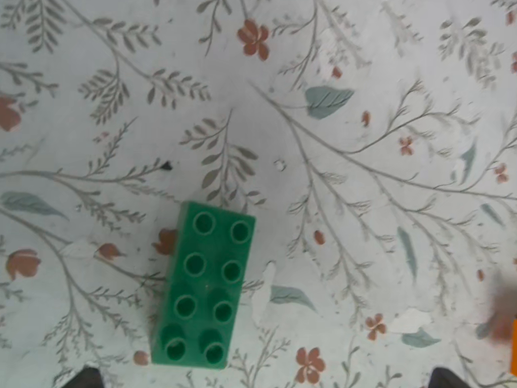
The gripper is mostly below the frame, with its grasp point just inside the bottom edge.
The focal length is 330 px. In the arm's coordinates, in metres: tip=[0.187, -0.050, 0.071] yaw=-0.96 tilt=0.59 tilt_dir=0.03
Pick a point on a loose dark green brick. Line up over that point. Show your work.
Loose dark green brick: pixel (204, 286)
Going straight down, the gripper lands at: (231, 326)
Gap right in the image: about -0.011 m
Gap up in the image: about 0.016 m
Image right, in the arm's axes = (cos(yaw), sin(yaw)) = (cos(-0.96), sin(-0.96)) = (0.574, -0.819)
Image up, in the arm's axes = (-sin(yaw), cos(yaw)) = (0.819, 0.574)
Move = gap right * image right + gap up * image up = -0.011 * (0.574, -0.819) + 0.016 * (0.819, 0.574) = (0.007, 0.018) m
New position = tip + move = (0.187, -0.050) + (0.007, 0.018) = (0.194, -0.032) m
Length of the move = sqrt(0.007^2 + 0.018^2) = 0.019 m
Already lined up (within 0.02 m)? 0.019 < 0.02, so yes
